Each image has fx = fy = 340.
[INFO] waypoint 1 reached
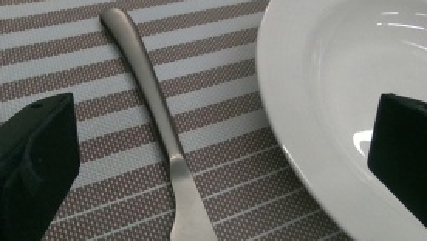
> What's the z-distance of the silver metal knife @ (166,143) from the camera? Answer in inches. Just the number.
6.7
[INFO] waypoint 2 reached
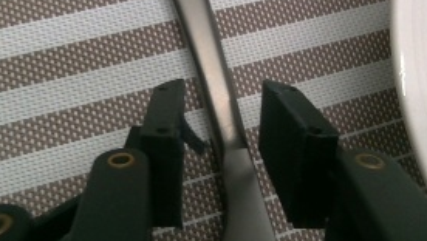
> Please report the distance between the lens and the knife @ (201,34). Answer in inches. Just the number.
4.7
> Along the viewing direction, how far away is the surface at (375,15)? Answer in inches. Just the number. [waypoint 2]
5.3
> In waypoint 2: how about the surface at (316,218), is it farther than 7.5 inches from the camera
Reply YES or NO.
NO
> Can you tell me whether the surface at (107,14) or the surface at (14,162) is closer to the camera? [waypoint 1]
surface at (14,162)
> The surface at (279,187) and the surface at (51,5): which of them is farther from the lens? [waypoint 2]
surface at (51,5)
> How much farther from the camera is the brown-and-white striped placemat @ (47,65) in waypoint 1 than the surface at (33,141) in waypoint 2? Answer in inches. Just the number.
2.9
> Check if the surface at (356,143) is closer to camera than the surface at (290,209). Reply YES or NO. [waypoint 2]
NO
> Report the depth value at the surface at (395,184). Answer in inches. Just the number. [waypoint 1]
3.8
